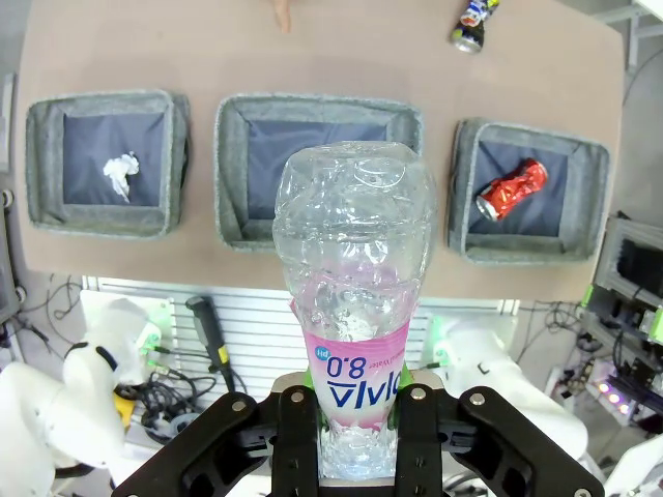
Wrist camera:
**Question:** Quick one: depth of the bottle near (352, 300)?
A) 18.0cm
B) 9.2cm
**Answer:** B) 9.2cm

**Question:** Quick one: depth of the point at (454, 400)?
A) 19.2cm
B) 6.2cm
C) 10.9cm
D) 3.6cm
**Answer:** C) 10.9cm

**Question:** Quick one: depth of the point at (367, 396)?
A) 10.2cm
B) 14.8cm
**Answer:** A) 10.2cm

**Question:** Quick one: depth of the point at (110, 408)?
A) 73.8cm
B) 47.1cm
C) 181.1cm
D) 115.6cm
**Answer:** B) 47.1cm

